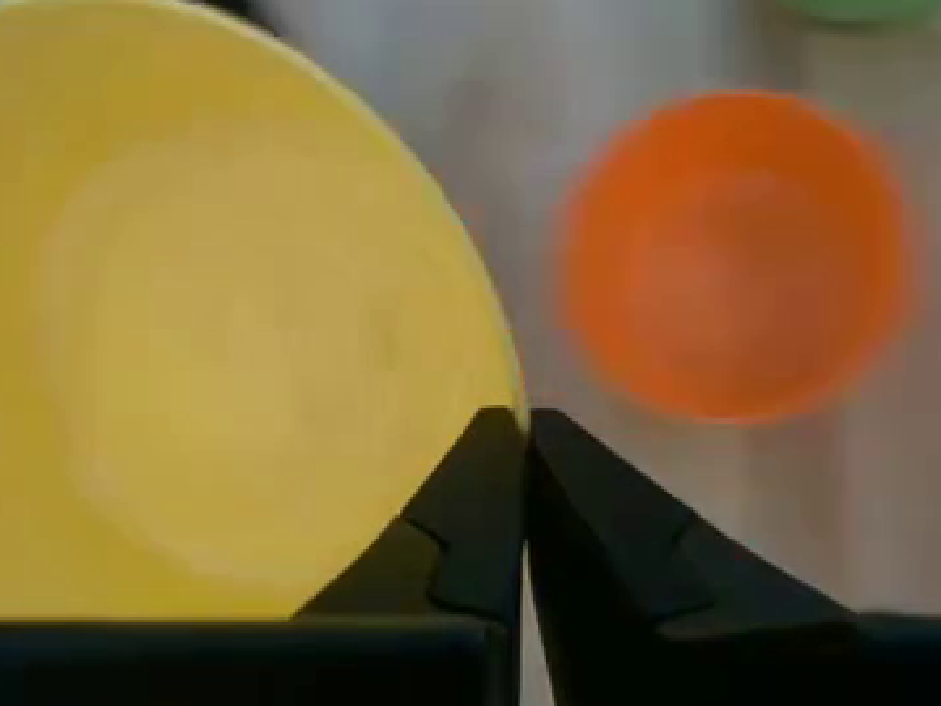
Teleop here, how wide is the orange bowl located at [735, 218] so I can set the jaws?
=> My estimate is 12.6 centimetres.
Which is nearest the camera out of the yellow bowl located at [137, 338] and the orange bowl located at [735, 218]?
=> That's the yellow bowl.
